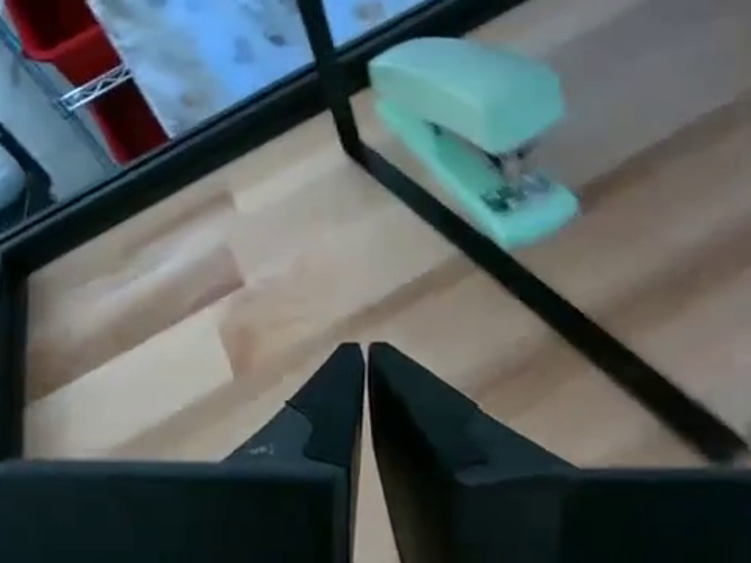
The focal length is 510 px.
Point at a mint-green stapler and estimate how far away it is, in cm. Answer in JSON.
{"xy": [470, 99], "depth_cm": 17.7}
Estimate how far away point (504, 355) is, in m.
0.17
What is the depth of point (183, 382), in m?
0.21
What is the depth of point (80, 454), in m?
0.21
